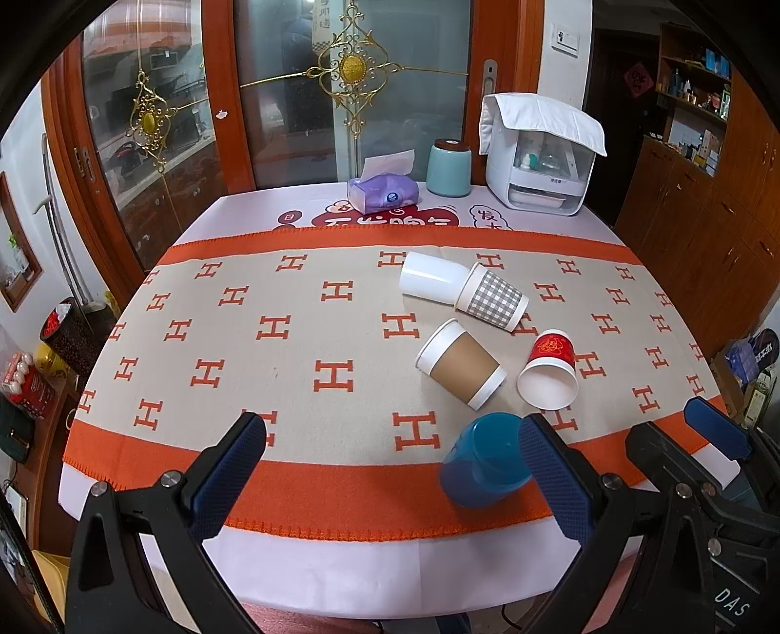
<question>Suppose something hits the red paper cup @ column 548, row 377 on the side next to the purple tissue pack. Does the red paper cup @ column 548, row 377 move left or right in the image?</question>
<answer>Right.</answer>
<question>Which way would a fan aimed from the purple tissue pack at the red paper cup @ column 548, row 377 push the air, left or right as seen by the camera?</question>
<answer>Right.</answer>
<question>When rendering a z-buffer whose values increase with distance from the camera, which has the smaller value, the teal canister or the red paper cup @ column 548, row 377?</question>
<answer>The red paper cup.</answer>
